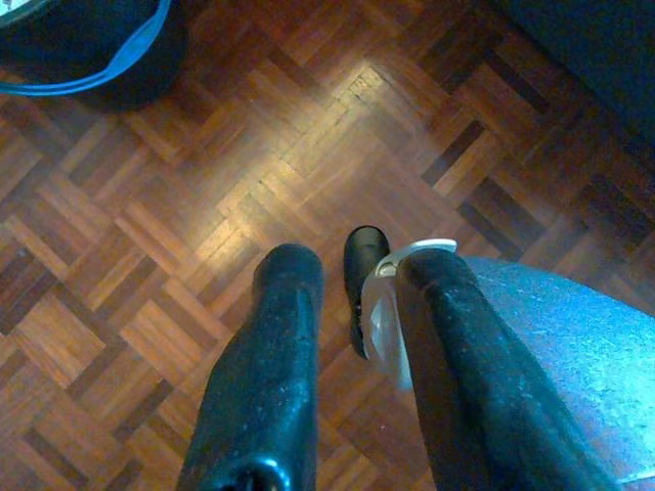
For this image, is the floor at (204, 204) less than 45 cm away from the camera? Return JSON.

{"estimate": false}

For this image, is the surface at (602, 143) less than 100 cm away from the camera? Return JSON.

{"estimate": true}

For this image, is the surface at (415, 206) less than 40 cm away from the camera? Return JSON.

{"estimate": false}

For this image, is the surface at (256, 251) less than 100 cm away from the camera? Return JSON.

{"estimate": true}

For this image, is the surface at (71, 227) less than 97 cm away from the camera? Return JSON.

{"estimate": true}

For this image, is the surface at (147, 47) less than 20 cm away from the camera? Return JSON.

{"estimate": false}

